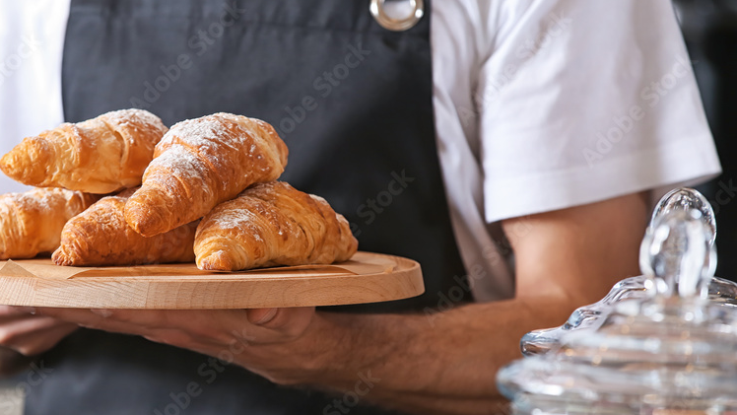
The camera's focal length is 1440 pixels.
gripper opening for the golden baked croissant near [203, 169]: 2.5 inches
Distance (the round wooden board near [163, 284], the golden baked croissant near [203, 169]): 6.1 inches
